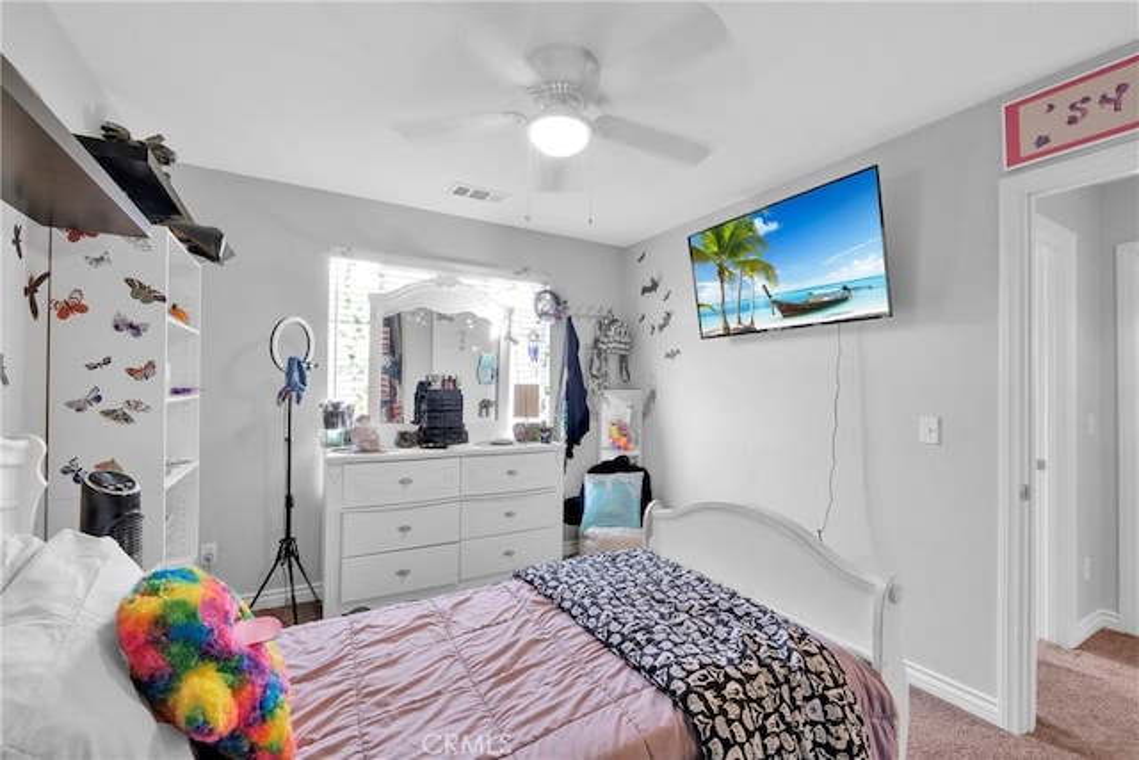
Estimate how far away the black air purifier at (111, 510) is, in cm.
146.8
